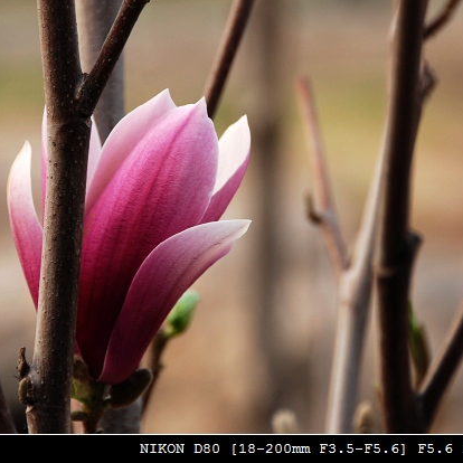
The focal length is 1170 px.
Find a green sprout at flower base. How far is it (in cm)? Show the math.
Location: (180, 315)
Edges: (167, 338), (195, 291)
Size in the image = sqrt((195 - 167)^2 + (338 - 291)^2) = 55 px
Real size: about 2.1 cm
Distance = focal length * real size / size in the image = 1170 * 2.1 / 55 = 44.7 cm
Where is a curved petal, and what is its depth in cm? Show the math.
Location: (141, 216)
Edges: (78, 346), (204, 102)
Size in the image = sqrt((204 - 78)^2 + (346 - 102)^2) = 275 px
Real size: about 8.4 cm
Distance = focal length * real size / size in the image = 1170 * 8.4 / 275 = 35.7 cm
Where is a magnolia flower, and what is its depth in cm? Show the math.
Location: (140, 225)
Edges: (77, 350), (202, 100)
Size in the image = sqrt((202 - 77)^2 + (350 - 100)^2) = 280 px
Real size: about 8.7 cm
Distance = focal length * real size / size in the image = 1170 * 8.7 / 280 = 36.4 cm
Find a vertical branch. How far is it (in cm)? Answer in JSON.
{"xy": [57, 197], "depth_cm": 32.6}
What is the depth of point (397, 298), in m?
0.456
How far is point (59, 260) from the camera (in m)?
0.326
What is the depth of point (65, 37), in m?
0.323
